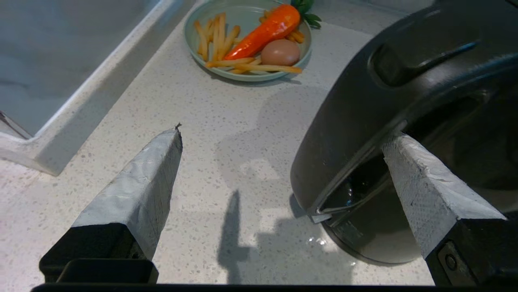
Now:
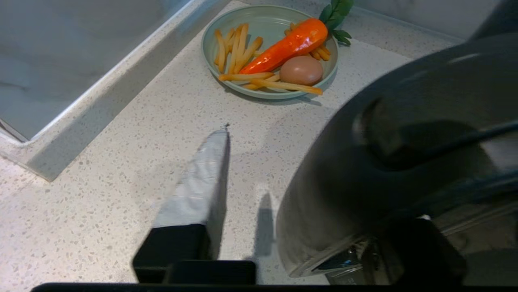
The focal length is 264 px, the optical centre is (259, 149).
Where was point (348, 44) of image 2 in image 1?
[318, 27]
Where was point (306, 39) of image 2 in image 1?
[281, 24]
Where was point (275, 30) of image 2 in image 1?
[250, 18]
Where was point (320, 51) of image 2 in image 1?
[295, 35]
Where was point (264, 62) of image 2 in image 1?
[245, 48]
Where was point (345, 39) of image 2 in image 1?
[315, 22]
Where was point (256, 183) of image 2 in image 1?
[252, 157]
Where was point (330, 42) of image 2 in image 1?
[303, 26]
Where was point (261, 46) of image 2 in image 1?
[239, 33]
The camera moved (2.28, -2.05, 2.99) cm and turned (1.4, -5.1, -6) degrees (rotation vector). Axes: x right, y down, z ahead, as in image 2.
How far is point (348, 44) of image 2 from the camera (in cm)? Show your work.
Match in image 1: (318, 27)
Lens distortion: small
Corrected for the turn = (318, 27) rotated by (-1.4, 5.1, 6) degrees = (355, 40)
Shift in x = 355 − 348 = 7 px, too small to triangulate
Depth by eye ≈ 44.0 cm
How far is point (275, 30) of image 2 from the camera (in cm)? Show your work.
Match in image 1: (250, 18)
Lens distortion: small
Corrected for the turn = (250, 18) rotated by (-1.4, 5.1, 6) degrees = (287, 27)
Shift in x = 287 − 275 = 12 px
Pixels from centre = 287 − 259 = 28 px
Depth = (focal length × move right − pixels from centre × move ahead) ÷ shift = (264 × 2.28 − 28 × 2.99) ÷ 12 = (601.92 − 83.72) ÷ 12 = 518.2 ÷ 12 = 43.2 cm
